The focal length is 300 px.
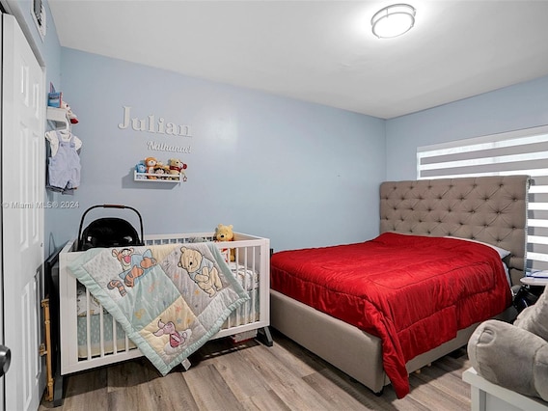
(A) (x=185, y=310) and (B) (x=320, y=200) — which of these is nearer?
(A) (x=185, y=310)

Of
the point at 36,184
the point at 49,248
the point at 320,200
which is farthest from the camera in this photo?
the point at 320,200

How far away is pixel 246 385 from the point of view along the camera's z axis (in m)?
1.80

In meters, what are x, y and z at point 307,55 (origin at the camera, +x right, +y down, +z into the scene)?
(0.25, -1.13, 2.27)

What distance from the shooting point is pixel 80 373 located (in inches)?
74.0

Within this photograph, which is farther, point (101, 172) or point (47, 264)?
point (101, 172)

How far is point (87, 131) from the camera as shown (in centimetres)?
224

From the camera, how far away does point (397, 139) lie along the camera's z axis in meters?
3.92

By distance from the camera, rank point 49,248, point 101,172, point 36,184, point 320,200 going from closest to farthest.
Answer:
point 36,184 < point 49,248 < point 101,172 < point 320,200

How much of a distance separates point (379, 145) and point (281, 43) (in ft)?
7.71

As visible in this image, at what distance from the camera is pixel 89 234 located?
200 cm

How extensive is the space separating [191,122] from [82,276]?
5.19 ft

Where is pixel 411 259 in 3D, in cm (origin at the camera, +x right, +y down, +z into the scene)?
(111, 43, 247)

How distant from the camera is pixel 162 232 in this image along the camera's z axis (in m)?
2.53

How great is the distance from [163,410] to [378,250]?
2.23 m

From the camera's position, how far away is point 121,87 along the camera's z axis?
7.73 ft

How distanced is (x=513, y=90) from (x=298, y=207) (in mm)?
2276

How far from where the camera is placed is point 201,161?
2718mm

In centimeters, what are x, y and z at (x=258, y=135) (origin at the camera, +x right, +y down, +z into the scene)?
(-16, -71, 304)

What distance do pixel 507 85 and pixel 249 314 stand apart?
10.2 ft

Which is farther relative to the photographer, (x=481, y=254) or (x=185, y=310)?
(x=481, y=254)

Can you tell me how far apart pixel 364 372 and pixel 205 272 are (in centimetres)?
111

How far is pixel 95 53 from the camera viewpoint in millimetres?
2248
